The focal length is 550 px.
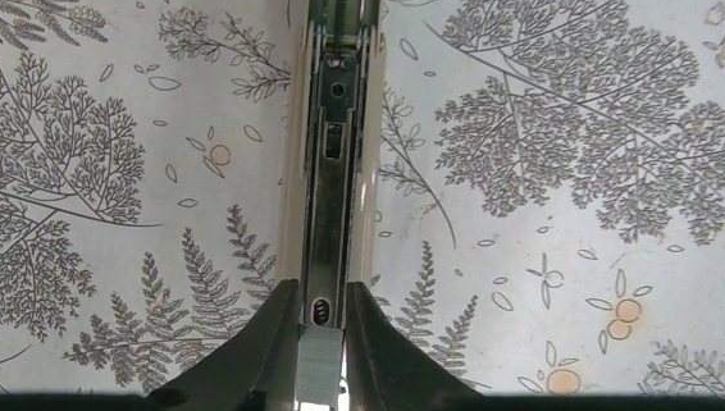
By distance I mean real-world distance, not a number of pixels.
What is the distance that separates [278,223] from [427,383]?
12.8 centimetres

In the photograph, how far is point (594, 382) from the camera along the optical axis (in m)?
0.214

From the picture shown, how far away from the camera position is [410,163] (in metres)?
0.200

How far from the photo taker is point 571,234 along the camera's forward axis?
20.6 centimetres

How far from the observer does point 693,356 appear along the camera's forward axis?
8.43 inches

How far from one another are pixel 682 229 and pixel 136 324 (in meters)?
0.207

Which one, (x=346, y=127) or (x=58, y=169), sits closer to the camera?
(x=346, y=127)

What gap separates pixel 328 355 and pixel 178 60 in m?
0.114

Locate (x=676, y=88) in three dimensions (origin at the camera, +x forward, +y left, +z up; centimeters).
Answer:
(20.1, -11.1, 4.1)

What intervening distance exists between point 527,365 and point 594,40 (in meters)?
0.121

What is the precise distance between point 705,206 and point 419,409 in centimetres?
18.3

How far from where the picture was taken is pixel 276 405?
0.082 metres

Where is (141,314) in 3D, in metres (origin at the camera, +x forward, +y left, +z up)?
(0.203, 0.084, -0.041)

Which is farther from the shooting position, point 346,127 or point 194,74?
point 194,74

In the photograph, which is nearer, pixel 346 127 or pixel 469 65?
pixel 346 127

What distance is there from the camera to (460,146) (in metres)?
0.200

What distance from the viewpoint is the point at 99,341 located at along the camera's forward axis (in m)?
0.203

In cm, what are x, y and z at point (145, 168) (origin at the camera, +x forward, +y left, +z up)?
(19.6, 7.9, 1.3)

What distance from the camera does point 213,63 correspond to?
19.3cm

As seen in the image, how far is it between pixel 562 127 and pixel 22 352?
220mm

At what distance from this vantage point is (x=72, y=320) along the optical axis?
20.2 centimetres
